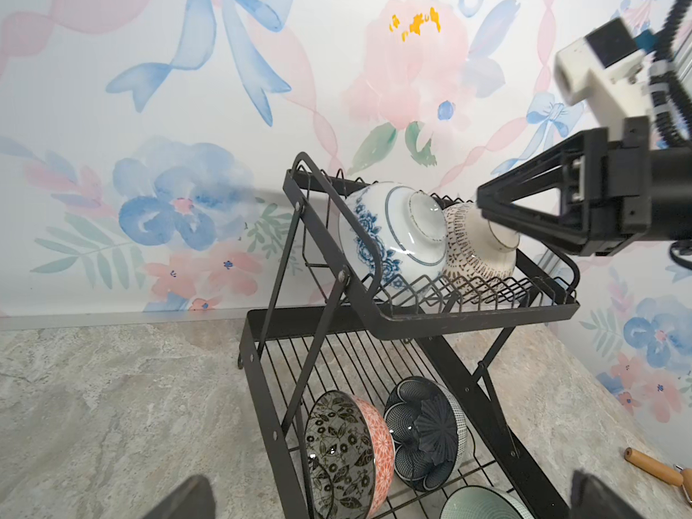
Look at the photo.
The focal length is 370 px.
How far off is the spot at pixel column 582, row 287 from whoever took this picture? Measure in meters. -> about 0.825 m
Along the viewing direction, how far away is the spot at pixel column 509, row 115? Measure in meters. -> about 0.606 m
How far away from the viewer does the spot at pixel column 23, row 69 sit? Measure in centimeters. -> about 36.5 cm
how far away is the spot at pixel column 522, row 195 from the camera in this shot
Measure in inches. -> about 10.6 in
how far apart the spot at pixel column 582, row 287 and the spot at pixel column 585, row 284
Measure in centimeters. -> about 1.2 cm
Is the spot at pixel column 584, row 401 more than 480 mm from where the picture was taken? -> yes
